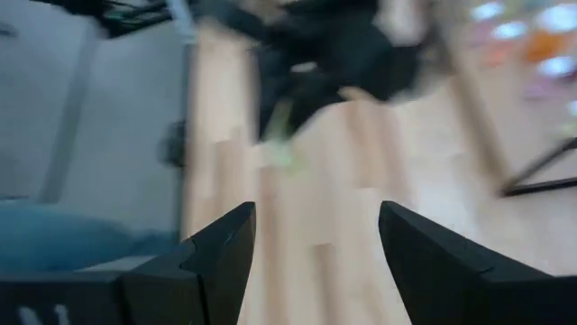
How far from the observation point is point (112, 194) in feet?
5.27

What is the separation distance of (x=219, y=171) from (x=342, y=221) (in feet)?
0.82

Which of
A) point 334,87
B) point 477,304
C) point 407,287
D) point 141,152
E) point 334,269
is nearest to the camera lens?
point 477,304

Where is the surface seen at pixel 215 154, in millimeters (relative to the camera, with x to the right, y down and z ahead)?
(-153, -16, 580)

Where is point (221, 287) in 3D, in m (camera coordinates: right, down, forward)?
(-0.017, 0.029, 0.068)

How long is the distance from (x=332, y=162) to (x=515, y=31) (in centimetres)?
36.5

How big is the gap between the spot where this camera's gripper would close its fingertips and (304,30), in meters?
0.16

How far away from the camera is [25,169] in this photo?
187.4 cm

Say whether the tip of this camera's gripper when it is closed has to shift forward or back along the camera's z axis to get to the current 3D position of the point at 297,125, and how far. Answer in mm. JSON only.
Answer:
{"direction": "forward", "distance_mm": 174}

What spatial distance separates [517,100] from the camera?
428 millimetres

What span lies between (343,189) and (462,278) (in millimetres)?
430

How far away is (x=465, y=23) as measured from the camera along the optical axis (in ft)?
1.64

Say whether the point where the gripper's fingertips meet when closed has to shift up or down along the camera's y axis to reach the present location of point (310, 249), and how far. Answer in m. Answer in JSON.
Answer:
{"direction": "down", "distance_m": 0.119}

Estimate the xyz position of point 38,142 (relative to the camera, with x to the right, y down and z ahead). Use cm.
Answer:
(-170.0, -13.7, 193.5)

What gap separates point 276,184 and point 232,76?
283 millimetres

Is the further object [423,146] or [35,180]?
[35,180]

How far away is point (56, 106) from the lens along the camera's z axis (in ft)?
6.71

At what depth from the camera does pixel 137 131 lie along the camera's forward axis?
5.740ft

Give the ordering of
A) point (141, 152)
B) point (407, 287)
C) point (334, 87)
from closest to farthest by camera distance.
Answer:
point (407, 287)
point (334, 87)
point (141, 152)

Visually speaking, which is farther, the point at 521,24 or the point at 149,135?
the point at 149,135

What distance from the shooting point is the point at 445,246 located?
0.232ft

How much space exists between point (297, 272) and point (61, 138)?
83.47 inches

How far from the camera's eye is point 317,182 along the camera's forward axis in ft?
1.66

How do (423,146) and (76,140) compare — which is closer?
(423,146)

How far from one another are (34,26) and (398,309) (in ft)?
11.14

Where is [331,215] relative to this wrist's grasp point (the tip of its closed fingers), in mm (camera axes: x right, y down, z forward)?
(53, 67, 368)

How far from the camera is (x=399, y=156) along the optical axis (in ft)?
1.60
